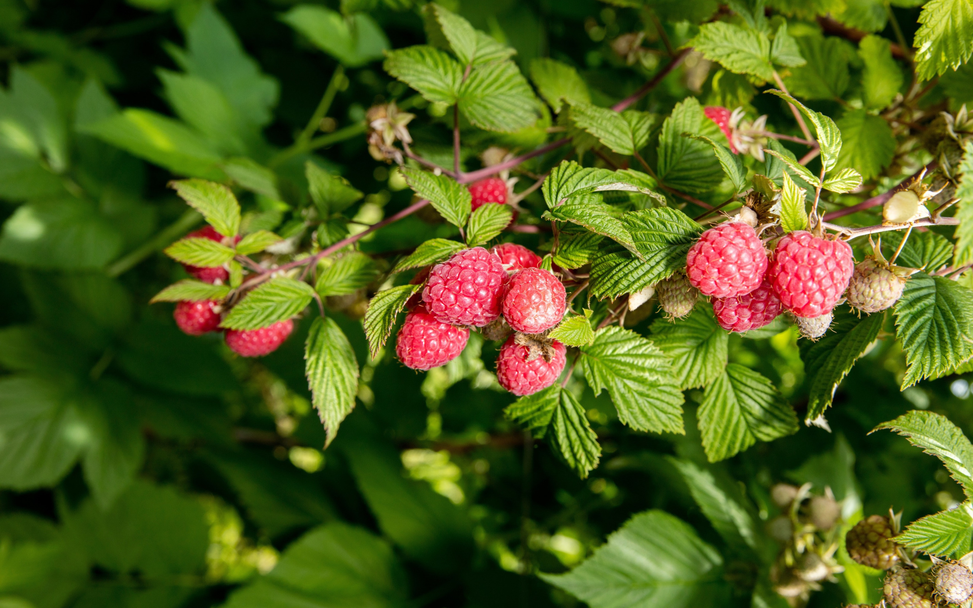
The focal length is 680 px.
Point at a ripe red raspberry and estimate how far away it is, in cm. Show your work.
Pixel: (810, 273)
Endpoints: (790, 310), (828, 239)
Size in the image = √((828 - 790)² + (310 - 239)²) = 81 px
Physical size ≈ 1.8 cm
Depth = focal length × physical size / size in the image = 680 × 1.8 / 81 = 15.1 cm
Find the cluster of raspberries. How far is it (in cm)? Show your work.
Pixel: (770, 277)
Endpoints: (686, 268), (848, 285)
Size in the image = √((848 - 686)² + (285 - 268)²) = 163 px
Physical size ≈ 3.7 cm
Depth = focal length × physical size / size in the image = 680 × 3.7 / 163 = 15.4 cm
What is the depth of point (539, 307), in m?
0.161
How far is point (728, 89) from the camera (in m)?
0.236
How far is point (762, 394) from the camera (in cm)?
21.6
